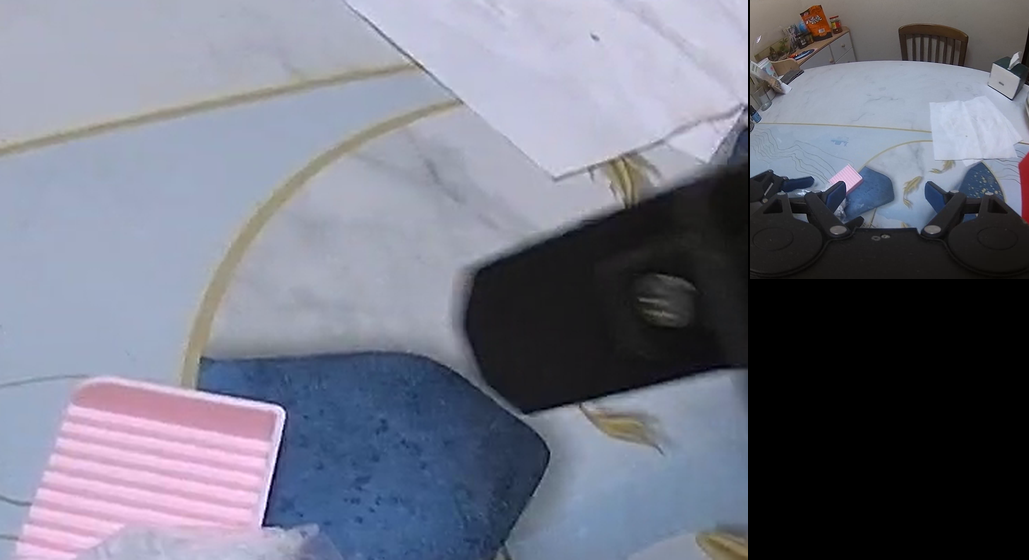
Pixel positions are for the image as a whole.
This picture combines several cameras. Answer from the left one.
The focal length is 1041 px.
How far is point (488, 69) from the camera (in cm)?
29.4
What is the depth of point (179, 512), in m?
0.18
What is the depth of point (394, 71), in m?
0.29
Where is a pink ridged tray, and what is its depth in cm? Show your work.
Position in the image: (155, 466)
Edge pixels: (42, 477), (264, 516)
Size in pixels = √((264 - 42)² + (516 - 477)²) = 225 px
True size ≈ 4.3 cm
Depth = focal length · true size / size in pixels = 1041 · 4.3 / 225 = 19.9 cm
